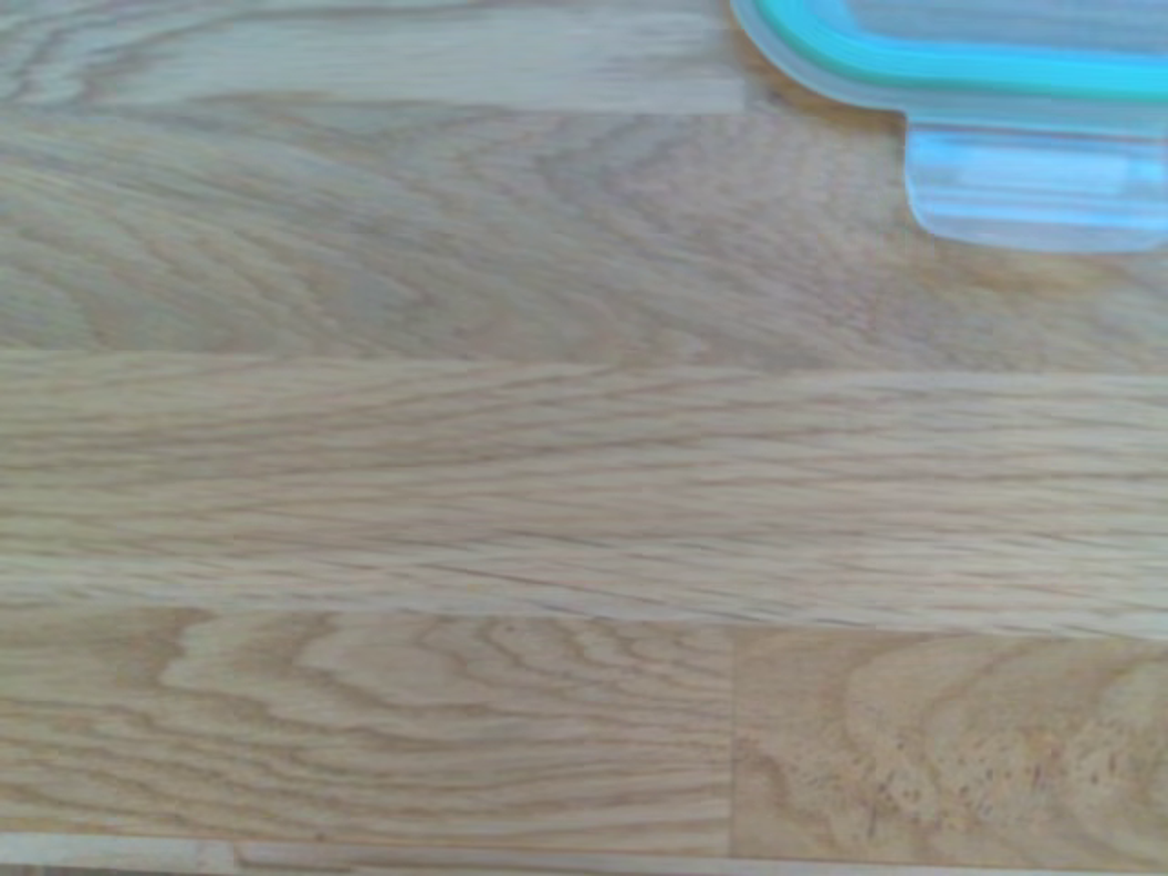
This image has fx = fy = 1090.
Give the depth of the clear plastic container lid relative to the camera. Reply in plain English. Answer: Close to 215 millimetres.
